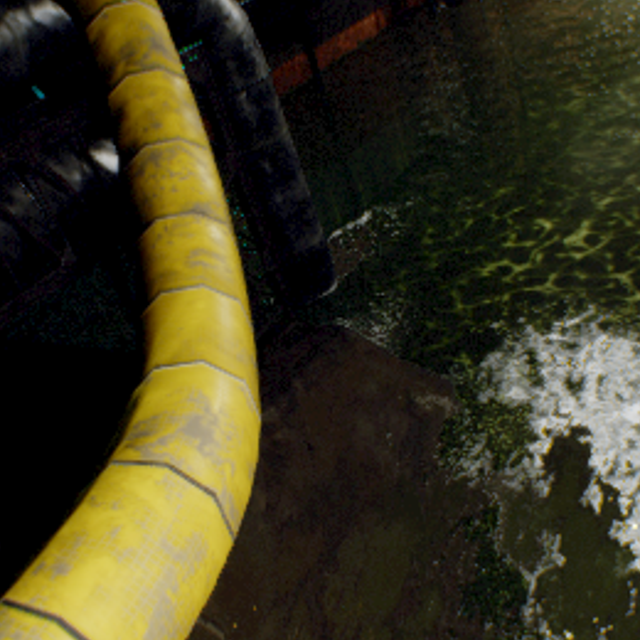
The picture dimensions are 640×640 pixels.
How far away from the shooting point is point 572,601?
243cm

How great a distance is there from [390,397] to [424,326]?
10997 millimetres

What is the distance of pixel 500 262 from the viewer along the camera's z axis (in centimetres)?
1563

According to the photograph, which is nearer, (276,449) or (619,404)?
(276,449)

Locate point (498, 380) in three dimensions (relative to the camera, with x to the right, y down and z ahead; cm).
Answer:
(273, 94, 1232)

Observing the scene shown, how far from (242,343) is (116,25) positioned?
1957 millimetres

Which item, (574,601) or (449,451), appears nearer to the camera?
(574,601)

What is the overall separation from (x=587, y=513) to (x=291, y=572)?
3.34ft

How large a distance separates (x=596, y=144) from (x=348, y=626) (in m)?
18.7

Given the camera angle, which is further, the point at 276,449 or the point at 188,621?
the point at 276,449

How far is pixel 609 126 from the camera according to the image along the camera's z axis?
19.7 metres

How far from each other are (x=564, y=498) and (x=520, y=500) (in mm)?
148

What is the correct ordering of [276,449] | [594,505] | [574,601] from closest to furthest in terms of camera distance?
[574,601] → [594,505] → [276,449]

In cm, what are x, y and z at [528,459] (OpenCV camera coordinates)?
(77, 52, 299)

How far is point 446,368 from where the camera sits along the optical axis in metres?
12.9

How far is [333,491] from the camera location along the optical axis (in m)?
2.94

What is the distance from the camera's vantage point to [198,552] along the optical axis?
186 cm

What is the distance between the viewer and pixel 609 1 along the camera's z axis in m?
27.8

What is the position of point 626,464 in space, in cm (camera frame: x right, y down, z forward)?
(108, 51, 285)

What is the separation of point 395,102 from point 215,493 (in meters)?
17.2

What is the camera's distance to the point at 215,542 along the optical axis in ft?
6.37

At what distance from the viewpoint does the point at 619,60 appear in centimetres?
2356

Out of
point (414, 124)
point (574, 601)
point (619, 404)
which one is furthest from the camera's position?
point (414, 124)
